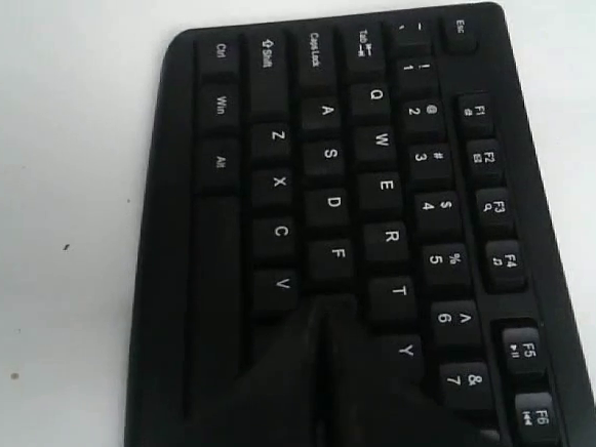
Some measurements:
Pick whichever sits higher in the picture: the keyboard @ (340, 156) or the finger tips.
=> the keyboard @ (340, 156)
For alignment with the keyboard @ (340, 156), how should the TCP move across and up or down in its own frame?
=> 0.008 m right; 0.033 m up
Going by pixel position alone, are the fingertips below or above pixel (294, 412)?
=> above
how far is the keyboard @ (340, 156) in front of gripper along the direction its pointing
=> roughly 0.081 m
